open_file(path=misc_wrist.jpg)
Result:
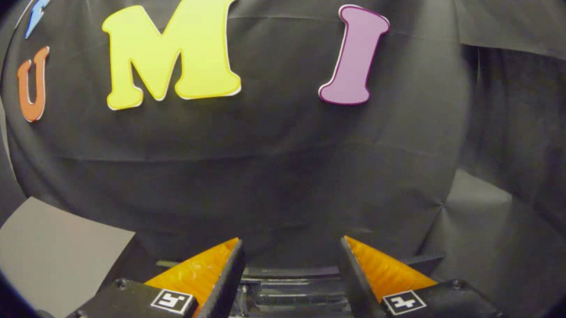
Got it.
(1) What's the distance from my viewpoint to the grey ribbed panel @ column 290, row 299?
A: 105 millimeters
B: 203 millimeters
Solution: B
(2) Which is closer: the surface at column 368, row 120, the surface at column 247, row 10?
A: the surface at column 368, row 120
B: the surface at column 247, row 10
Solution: B
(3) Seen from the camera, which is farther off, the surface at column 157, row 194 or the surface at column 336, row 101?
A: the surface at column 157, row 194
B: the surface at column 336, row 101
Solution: A
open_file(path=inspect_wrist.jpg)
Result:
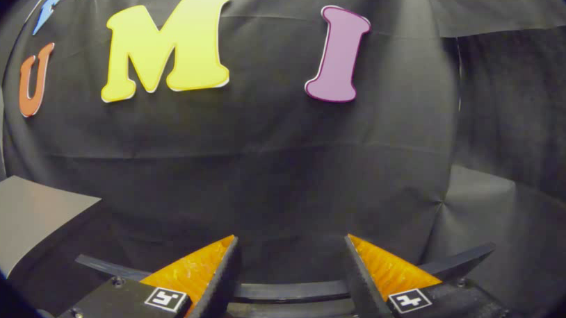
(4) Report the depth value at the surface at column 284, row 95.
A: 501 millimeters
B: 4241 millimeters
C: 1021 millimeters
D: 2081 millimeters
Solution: A
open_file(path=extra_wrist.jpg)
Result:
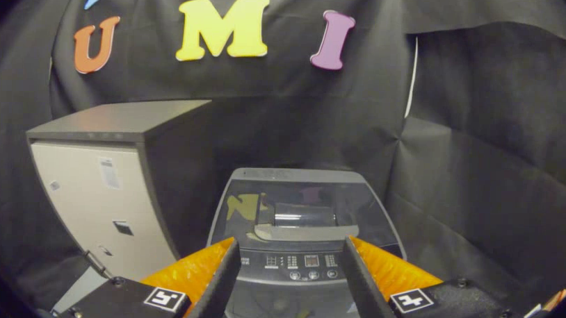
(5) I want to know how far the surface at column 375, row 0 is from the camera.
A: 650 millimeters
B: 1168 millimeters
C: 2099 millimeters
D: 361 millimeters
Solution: A
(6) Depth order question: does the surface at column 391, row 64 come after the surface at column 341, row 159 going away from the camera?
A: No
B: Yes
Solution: A
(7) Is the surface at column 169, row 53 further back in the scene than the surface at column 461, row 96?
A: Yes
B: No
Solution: A
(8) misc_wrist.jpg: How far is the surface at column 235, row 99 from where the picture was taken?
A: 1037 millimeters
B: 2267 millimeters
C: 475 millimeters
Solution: C
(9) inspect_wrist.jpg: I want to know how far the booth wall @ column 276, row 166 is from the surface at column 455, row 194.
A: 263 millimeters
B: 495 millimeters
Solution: B
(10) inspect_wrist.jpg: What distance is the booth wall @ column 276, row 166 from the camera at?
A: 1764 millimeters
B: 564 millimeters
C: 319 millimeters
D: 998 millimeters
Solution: B
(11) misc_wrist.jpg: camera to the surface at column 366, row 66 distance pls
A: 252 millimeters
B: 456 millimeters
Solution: B
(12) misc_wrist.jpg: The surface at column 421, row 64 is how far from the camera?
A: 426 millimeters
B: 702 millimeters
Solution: A
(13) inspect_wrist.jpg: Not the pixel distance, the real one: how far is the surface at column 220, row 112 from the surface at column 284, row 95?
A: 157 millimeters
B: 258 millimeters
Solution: A
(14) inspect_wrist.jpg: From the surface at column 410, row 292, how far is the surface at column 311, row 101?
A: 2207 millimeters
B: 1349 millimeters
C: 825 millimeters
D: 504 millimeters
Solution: D
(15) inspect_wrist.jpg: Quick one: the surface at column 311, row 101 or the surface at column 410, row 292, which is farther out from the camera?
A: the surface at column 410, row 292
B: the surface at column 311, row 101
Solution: B
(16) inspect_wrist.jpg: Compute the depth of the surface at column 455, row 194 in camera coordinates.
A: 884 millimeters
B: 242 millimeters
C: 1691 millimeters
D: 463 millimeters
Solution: D
